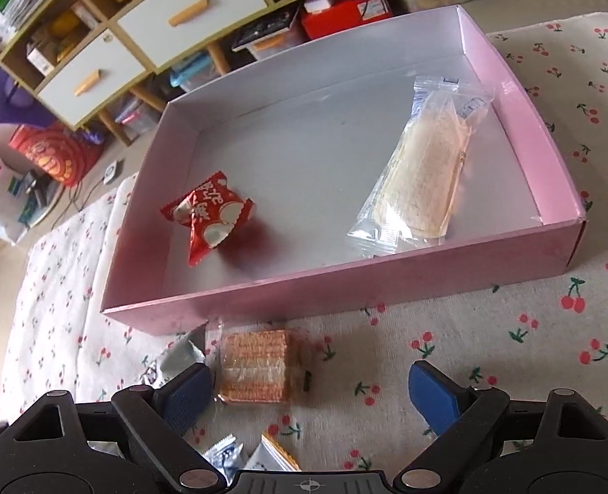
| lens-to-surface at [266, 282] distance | 160 mm |
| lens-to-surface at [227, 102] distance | 300 mm |
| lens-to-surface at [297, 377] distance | 174 mm |
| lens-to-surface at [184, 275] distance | 246 mm |
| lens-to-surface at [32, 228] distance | 1401 mm |
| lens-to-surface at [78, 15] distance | 855 mm |
